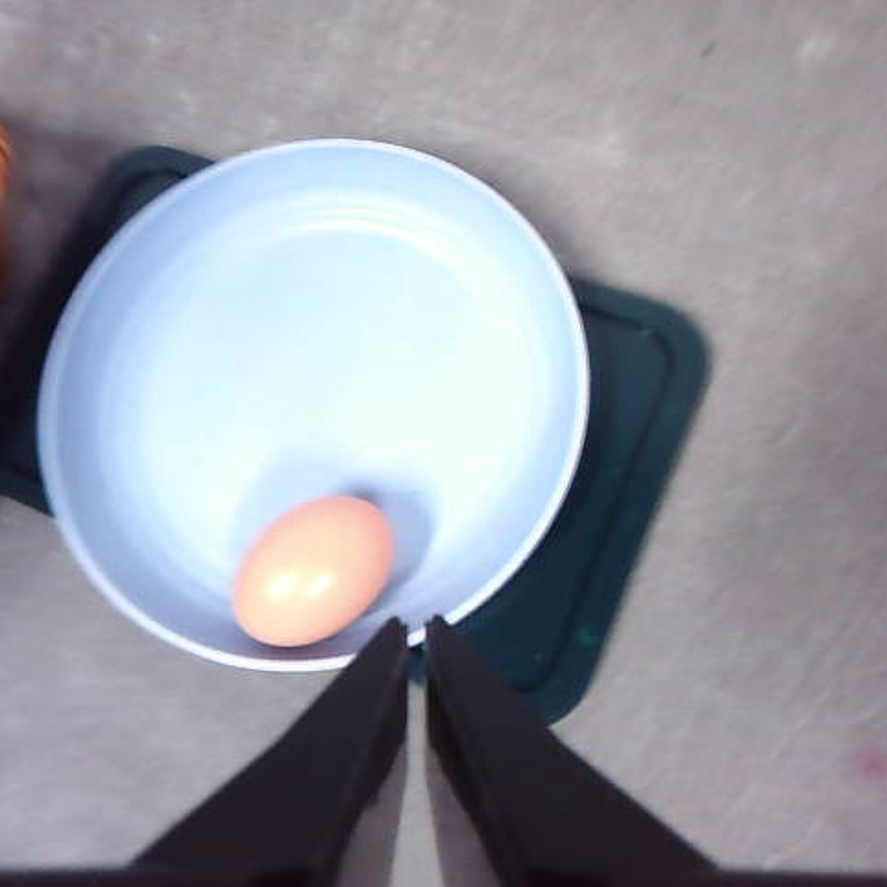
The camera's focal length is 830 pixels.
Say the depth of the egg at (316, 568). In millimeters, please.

271

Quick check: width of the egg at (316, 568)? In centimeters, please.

4.2

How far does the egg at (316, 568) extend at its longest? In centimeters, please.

5.8

